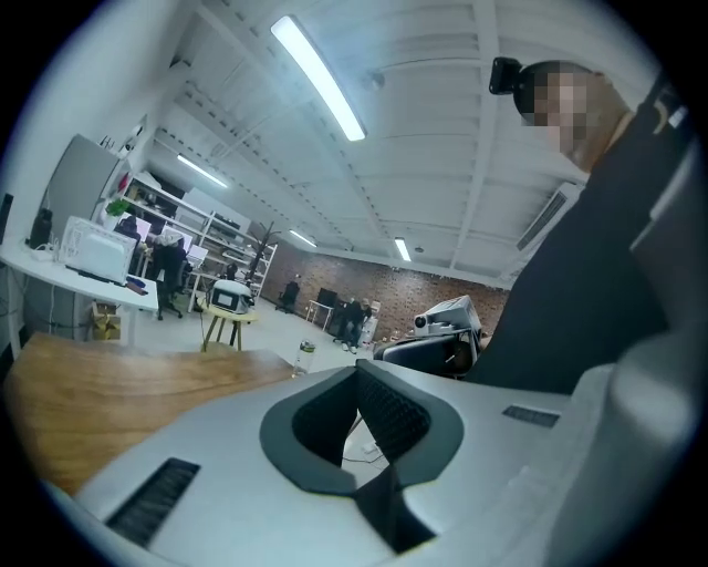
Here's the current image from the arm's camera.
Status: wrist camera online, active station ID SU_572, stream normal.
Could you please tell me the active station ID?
It is SU_572.
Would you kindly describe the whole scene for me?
This is a wide, fisheye view of a large indoor room with a white ceiling and a brick wall at the far end. A person in dark clothing with a device on their head stands close by on the right, and desks, shelves and a few other people can be seen farther back. A grey and black gripper fills the bottom of the view, next to a wooden surface.
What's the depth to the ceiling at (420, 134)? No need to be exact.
It's 134 cm away.
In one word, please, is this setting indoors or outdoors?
Indoors
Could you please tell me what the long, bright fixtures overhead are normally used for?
They are normally used to light up the room.
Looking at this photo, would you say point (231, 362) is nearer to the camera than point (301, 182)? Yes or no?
Yes
